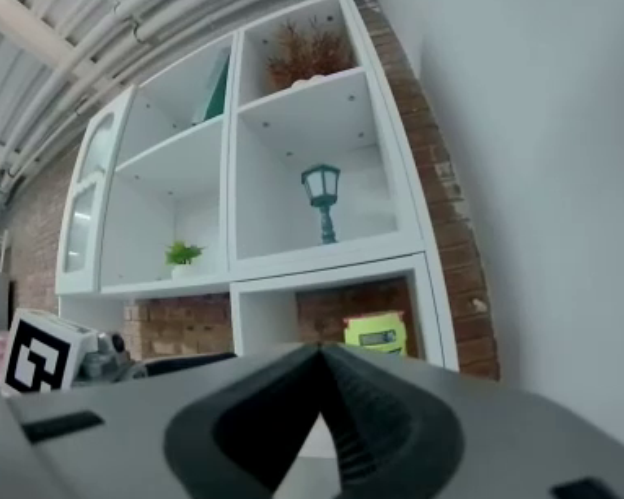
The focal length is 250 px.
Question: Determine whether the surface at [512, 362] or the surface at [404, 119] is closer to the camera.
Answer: The surface at [512, 362]

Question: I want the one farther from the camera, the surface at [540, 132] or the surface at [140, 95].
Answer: The surface at [140, 95]

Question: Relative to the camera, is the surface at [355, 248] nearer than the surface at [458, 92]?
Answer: Yes

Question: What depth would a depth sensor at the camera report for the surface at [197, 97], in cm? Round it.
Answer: About 69 centimetres

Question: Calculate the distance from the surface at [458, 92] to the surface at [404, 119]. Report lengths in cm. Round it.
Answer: About 22 centimetres

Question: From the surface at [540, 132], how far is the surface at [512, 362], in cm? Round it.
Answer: About 46 centimetres

